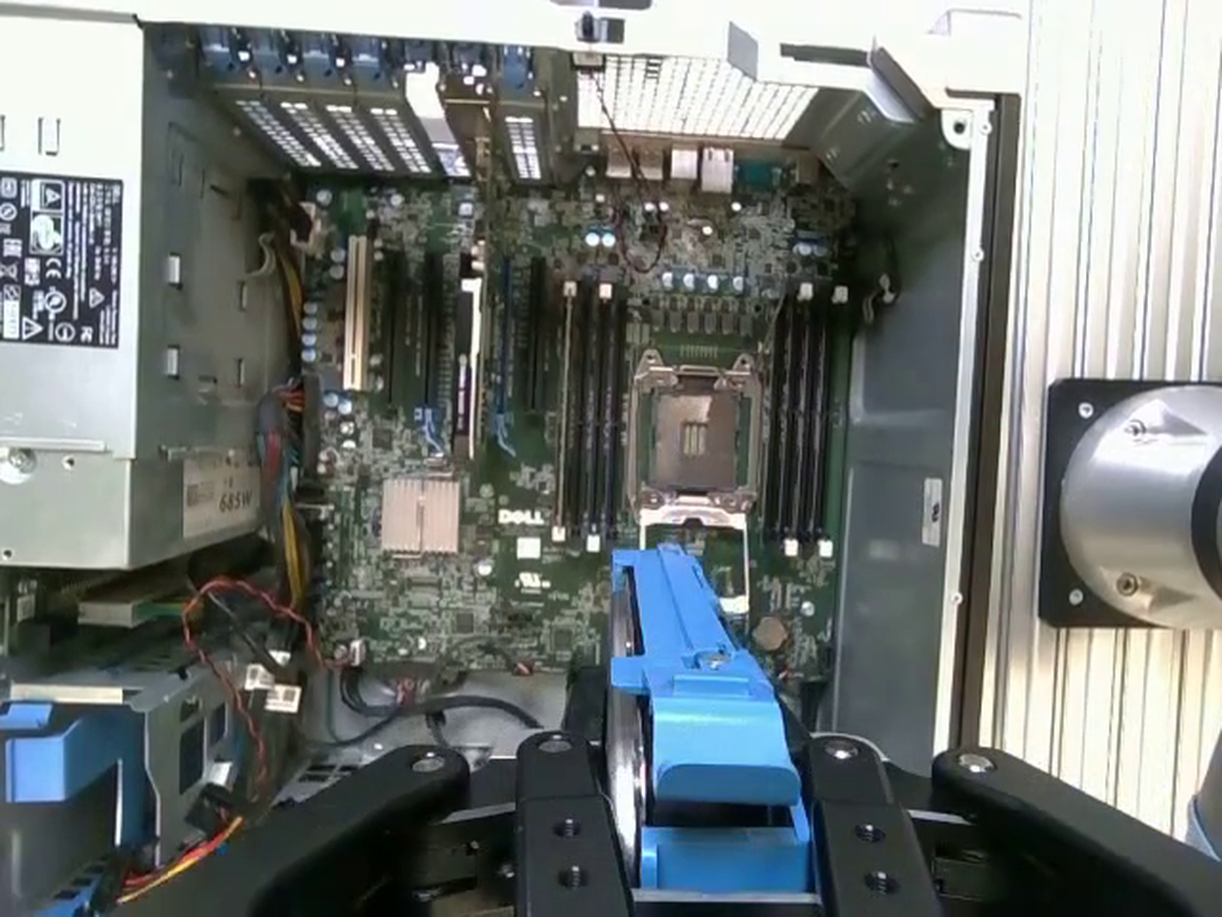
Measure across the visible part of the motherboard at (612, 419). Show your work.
Physical span ≈ 31.5 cm
Edge pixels: (308, 416), (842, 422)
Apparent span = √((842 − 308)² + (422 − 416)²) = 534 px
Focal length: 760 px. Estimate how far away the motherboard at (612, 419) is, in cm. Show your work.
Depth = focal length × physical span / apparent span = 760 × 31.5 / 534 = 44.8 cm
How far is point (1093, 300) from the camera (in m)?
0.49
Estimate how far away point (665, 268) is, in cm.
44.6
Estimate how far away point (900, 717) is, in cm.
35.8
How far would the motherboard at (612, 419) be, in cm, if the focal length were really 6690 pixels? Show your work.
Depth = focal length × physical span / apparent span = 6690 × 31.5 / 534 = 394.6 cm
